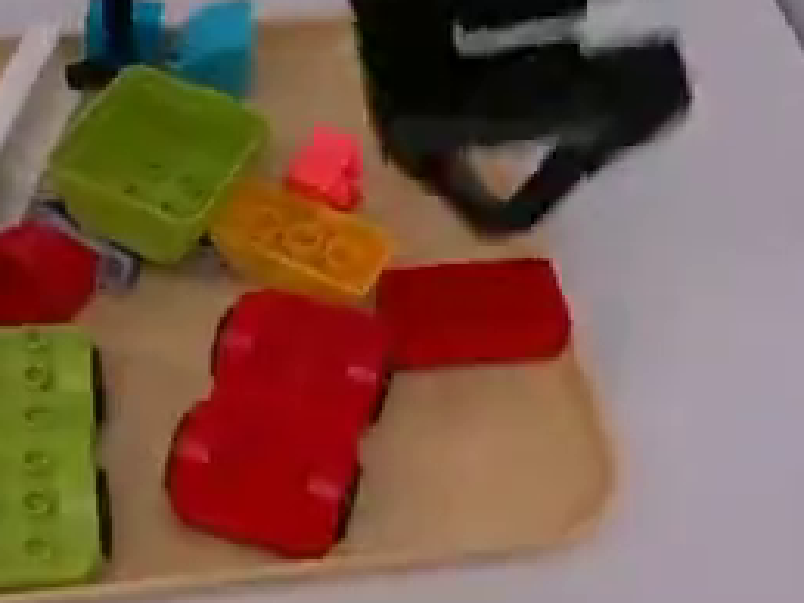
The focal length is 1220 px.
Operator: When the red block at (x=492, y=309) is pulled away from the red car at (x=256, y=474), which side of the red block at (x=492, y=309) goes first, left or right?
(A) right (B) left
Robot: A
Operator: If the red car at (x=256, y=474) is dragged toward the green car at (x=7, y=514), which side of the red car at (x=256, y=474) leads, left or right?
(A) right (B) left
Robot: B
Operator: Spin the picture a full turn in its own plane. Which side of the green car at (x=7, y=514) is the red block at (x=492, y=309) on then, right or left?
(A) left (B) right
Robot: B
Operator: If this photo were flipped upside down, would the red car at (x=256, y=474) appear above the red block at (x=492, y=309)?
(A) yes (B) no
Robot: A
